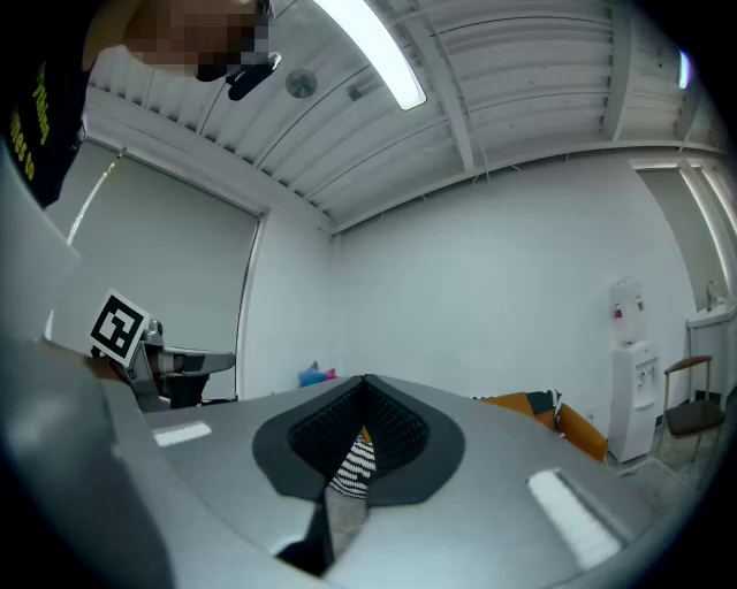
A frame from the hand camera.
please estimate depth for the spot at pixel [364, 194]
around 1.96 meters
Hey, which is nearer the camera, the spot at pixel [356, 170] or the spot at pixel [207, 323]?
the spot at pixel [207, 323]
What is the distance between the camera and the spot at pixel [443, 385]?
around 1.30 meters
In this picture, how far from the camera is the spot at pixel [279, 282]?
around 1.65 meters
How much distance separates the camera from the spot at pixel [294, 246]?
around 1.86 meters
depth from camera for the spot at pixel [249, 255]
around 1.58 meters
